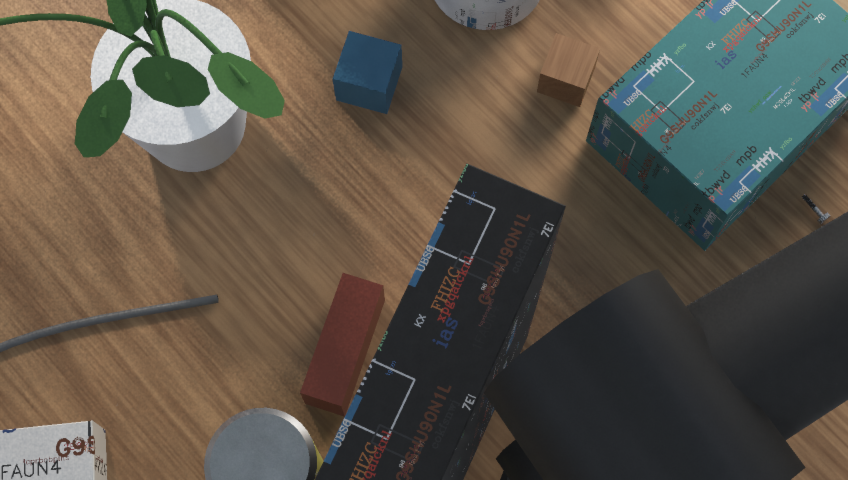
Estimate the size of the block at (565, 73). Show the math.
True size ≈ 4.3 cm
Opposite edges: (557, 98), (577, 41)
Apparent size = sqrt((577 - 557)^2 + (98 - 41)^2) = 60 px
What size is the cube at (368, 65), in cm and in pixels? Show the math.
True size ≈ 5.1 cm
Opposite edges: (358, 106), (376, 38)
Apparent size = sqrt((376 - 358)^2 + (106 - 38)^2) = 70 px
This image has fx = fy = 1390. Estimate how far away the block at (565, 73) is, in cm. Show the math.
Depth = focal length * true size / apparent size = 1390 * 4.3 / 60 = 99.6 cm
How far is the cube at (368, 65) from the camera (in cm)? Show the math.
Depth = focal length * true size / apparent size = 1390 * 5.1 / 70 = 101.3 cm
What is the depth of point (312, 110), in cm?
100.3
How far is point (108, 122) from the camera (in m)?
0.76
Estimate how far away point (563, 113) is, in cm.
100.1
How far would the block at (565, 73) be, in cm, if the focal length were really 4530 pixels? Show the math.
Depth = focal length * true size / apparent size = 4530 * 4.3 / 60 = 324.6 cm
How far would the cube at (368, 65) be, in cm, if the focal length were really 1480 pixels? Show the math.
Depth = focal length * true size / apparent size = 1480 * 5.1 / 70 = 107.8 cm
